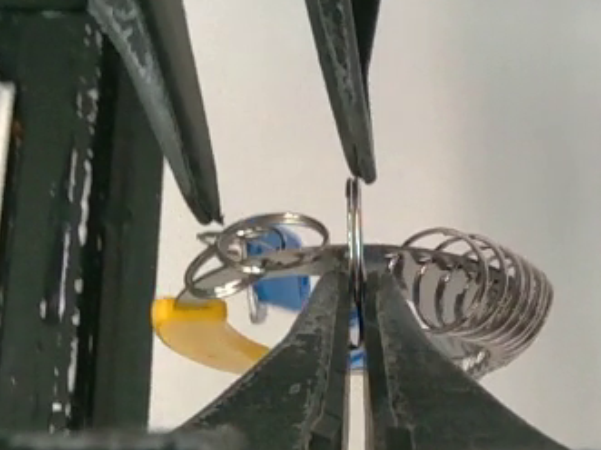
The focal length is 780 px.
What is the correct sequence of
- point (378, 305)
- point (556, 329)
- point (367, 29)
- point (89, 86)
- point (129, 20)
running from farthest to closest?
point (89, 86)
point (556, 329)
point (367, 29)
point (129, 20)
point (378, 305)

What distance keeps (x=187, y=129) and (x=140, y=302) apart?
298mm

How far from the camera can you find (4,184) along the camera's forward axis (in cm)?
45.5

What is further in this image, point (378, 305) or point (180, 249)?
point (180, 249)

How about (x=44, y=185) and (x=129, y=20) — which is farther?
(x=44, y=185)

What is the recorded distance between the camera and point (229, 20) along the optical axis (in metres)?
0.477

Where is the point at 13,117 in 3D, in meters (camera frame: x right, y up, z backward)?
(-0.165, 0.063, -0.463)

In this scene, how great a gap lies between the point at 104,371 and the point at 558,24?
0.338 m

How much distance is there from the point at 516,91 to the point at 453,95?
0.129 ft

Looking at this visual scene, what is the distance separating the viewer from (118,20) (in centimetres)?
15.4

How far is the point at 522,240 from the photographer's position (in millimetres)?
443

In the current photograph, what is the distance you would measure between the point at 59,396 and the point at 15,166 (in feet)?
0.434

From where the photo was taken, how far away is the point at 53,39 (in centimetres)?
47.3

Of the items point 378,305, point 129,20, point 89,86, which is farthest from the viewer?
point 89,86

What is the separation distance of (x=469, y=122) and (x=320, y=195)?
10.0cm

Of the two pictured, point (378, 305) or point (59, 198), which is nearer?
point (378, 305)

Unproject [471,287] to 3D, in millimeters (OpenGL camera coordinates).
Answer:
(41, -15, -184)

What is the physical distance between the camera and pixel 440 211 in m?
0.448

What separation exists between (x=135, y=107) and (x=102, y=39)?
0.151 ft

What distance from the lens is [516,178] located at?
451 millimetres

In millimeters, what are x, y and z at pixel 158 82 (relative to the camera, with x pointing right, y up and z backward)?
(-28, 28, -157)

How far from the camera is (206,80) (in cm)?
46.8

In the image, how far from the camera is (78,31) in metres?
0.474
